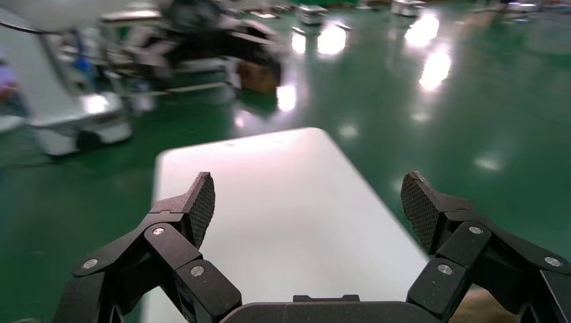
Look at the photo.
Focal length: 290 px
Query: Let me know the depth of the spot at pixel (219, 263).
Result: 0.637 metres
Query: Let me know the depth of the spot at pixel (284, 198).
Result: 0.800 metres
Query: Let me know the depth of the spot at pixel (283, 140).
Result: 1.028 metres
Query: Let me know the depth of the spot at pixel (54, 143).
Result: 2.270 metres
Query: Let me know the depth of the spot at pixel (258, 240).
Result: 0.686 metres
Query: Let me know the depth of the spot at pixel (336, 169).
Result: 0.896 metres
